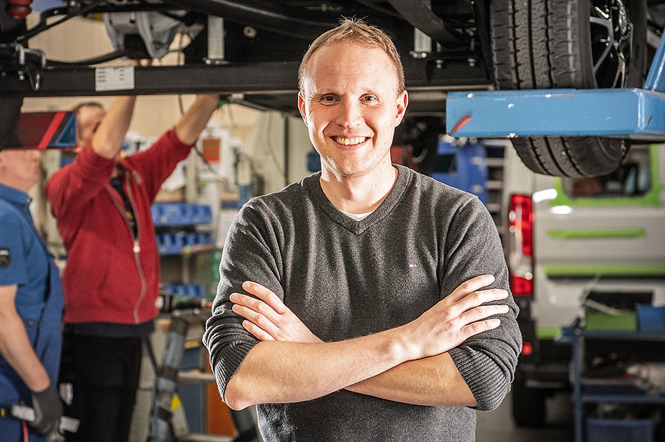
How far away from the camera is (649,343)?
5336 mm

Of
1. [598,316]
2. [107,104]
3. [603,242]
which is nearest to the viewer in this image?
[598,316]

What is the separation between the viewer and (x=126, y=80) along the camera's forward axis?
2697mm

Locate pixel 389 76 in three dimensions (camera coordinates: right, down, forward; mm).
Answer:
(127, -324, 1918)

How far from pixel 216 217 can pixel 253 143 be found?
2529mm

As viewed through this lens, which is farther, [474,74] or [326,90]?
[474,74]

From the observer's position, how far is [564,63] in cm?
204

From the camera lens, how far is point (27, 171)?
3.56 metres

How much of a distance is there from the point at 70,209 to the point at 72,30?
5.14 meters

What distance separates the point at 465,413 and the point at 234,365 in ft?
1.74

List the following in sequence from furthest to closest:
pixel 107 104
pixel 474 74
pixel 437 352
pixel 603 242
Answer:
1. pixel 107 104
2. pixel 603 242
3. pixel 474 74
4. pixel 437 352

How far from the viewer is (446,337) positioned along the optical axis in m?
1.77

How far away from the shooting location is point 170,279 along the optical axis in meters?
6.45

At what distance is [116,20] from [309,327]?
4.96 ft

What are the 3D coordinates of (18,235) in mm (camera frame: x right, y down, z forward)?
(-1210, 54, 3297)

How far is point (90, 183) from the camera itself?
11.8ft

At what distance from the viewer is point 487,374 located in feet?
5.72

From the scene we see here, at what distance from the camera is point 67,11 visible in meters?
2.88

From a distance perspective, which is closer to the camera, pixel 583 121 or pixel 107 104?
pixel 583 121

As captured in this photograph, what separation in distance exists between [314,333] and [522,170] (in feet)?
13.6

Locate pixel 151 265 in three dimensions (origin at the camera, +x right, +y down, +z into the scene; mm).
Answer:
(-820, 202, 3873)

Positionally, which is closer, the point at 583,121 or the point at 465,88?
the point at 583,121

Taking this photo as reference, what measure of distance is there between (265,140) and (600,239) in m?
2.36
